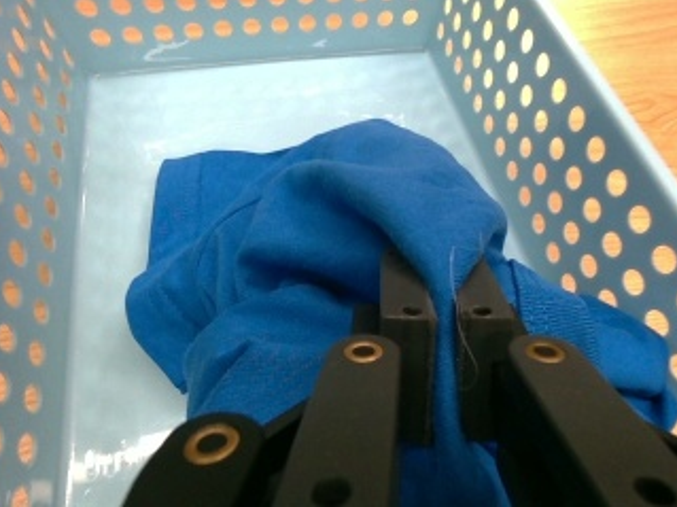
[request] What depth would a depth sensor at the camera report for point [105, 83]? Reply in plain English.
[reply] From where the picture was taken, point [105, 83] is about 0.251 meters away.
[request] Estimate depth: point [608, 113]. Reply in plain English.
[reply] Point [608, 113] lies at roughly 0.146 meters from the camera.
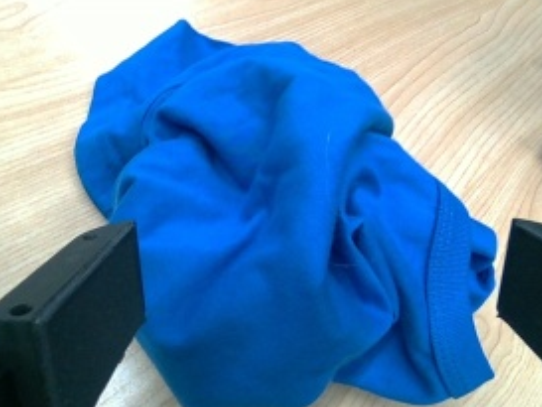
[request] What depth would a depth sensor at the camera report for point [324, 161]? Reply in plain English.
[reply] From where the picture was taken, point [324, 161] is about 0.120 meters away.
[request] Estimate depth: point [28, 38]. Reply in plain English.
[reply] Point [28, 38] lies at roughly 0.225 meters from the camera.
